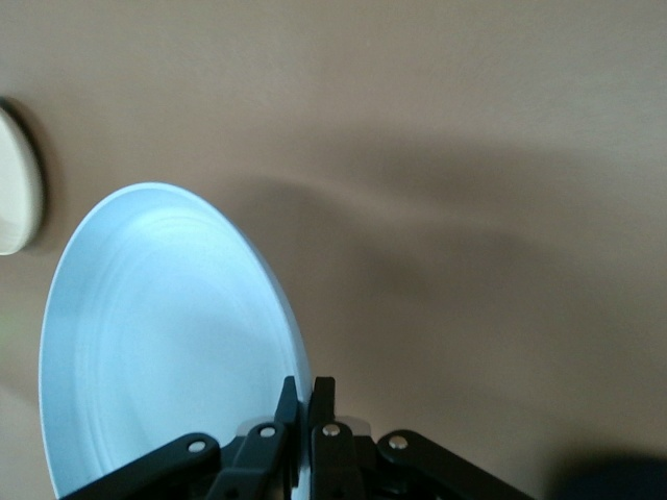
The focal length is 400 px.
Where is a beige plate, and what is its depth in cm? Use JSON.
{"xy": [16, 189], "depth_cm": 47.4}
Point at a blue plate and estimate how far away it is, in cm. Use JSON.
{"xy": [168, 334], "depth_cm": 23.1}
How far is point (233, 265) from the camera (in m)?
0.204
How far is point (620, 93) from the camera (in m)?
0.215
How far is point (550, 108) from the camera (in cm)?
23.1
